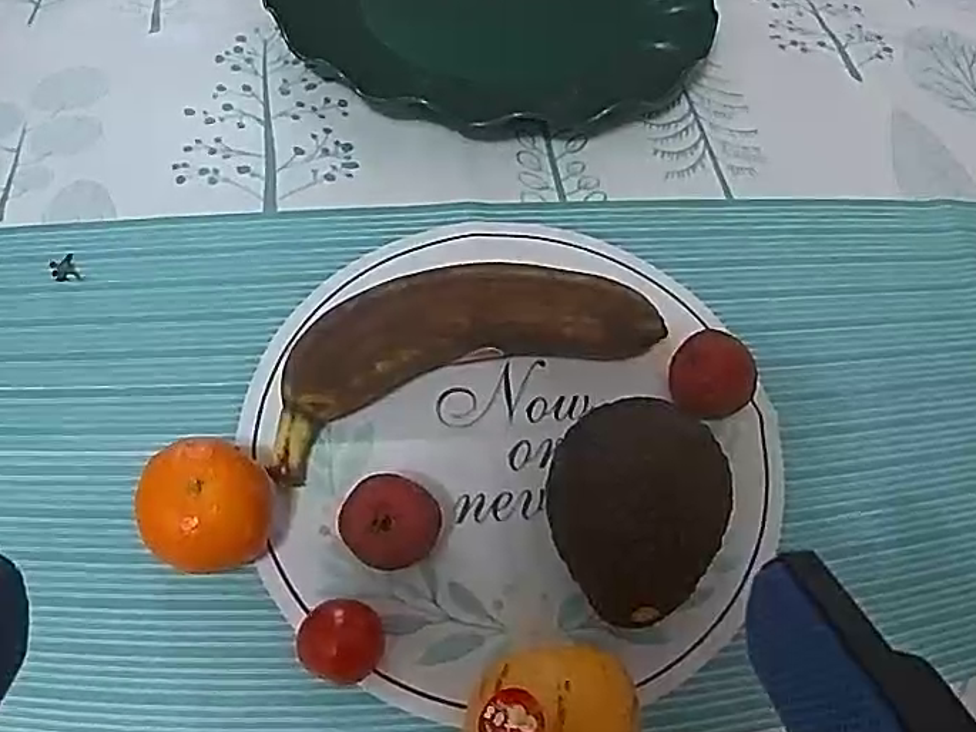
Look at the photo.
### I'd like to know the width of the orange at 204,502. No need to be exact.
2 inches.

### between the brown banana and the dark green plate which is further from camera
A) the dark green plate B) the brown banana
A

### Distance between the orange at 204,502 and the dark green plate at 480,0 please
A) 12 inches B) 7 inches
A

